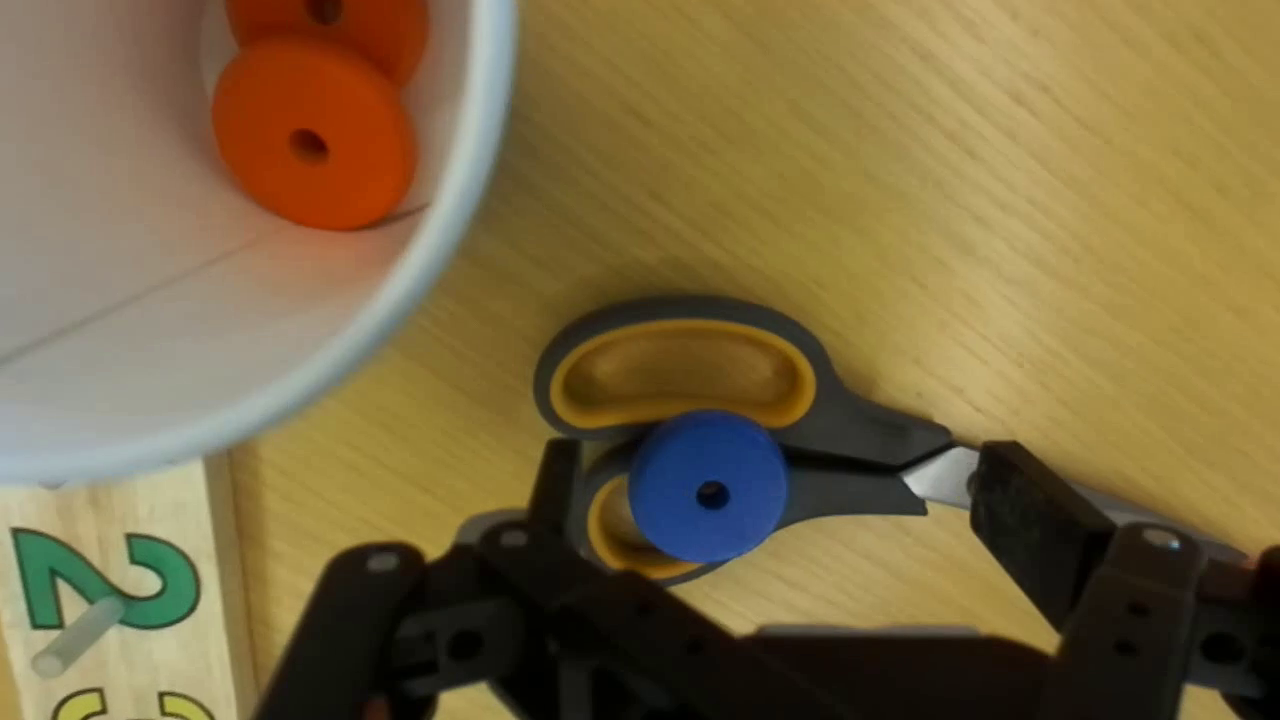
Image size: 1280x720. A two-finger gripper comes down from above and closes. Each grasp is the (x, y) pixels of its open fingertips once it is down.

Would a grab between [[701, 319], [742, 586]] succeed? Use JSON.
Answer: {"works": true}

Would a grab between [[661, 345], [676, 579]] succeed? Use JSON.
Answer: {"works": true}

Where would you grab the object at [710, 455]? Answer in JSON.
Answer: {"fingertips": [[584, 503], [818, 425]]}

